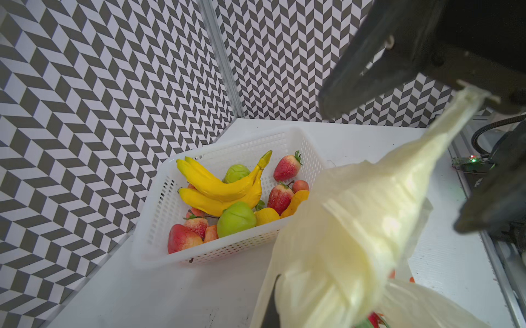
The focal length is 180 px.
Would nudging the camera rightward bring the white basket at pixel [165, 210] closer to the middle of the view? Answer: No
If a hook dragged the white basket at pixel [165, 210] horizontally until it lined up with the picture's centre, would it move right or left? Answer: Right
